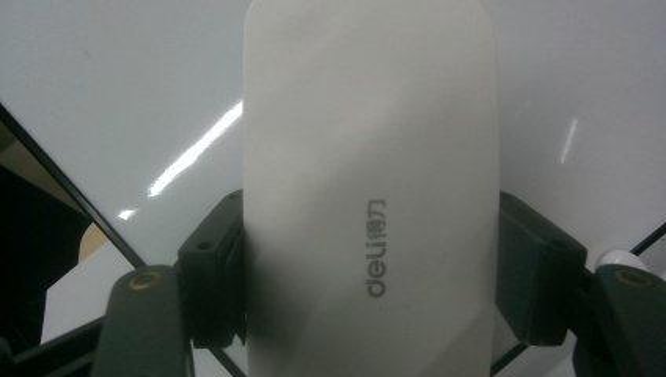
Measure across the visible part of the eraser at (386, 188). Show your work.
Actual size ≈ 6.0 cm
Edge pixels: (244, 188), (498, 188)
Size in pixels = 498 - 244 = 254 px
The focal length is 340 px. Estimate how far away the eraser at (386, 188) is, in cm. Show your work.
Depth = focal length × actual size / size in pixels = 340 × 6.0 / 254 = 8.0 cm
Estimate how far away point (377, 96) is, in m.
0.08
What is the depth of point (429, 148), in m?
0.08
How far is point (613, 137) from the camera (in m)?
0.11
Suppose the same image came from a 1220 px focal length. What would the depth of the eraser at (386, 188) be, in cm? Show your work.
Depth = focal length × actual size / size in pixels = 1220 × 6.0 / 254 = 28.8 cm
